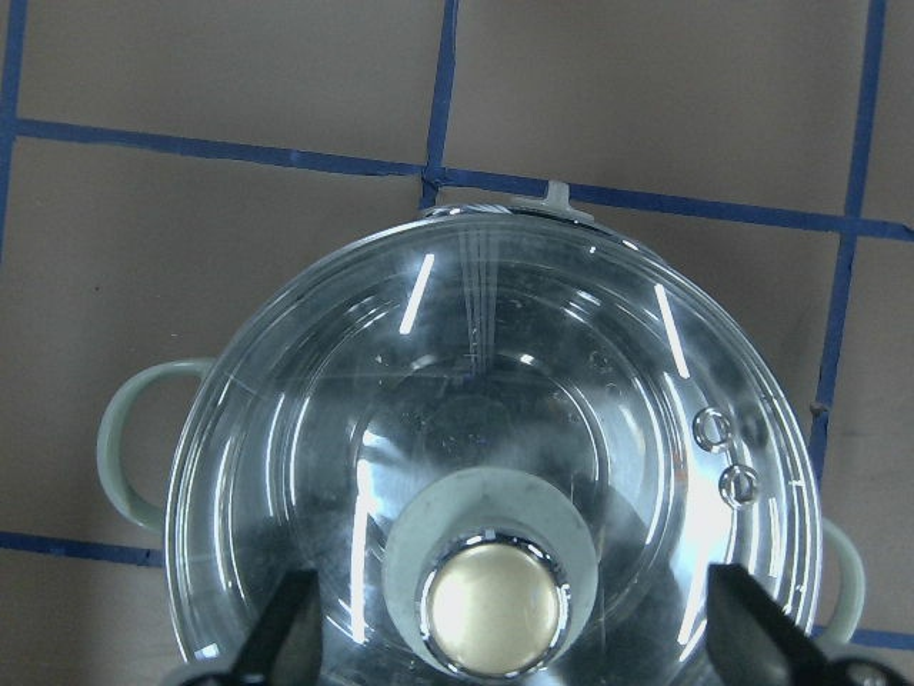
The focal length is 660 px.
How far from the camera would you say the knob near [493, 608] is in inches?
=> 7.4 inches
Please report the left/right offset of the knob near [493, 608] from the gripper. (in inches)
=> left 0.1 inches
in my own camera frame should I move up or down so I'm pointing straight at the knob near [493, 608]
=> down
